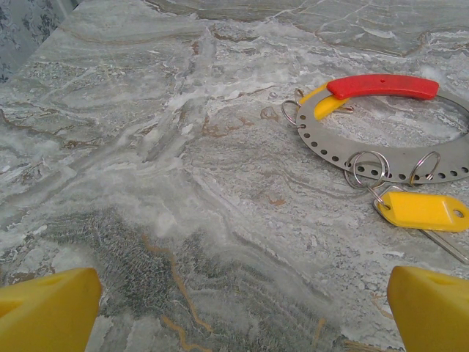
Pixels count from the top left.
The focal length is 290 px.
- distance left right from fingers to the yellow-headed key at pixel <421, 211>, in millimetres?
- 99 mm right
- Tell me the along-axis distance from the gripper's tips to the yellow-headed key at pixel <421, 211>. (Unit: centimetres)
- 6.5 cm
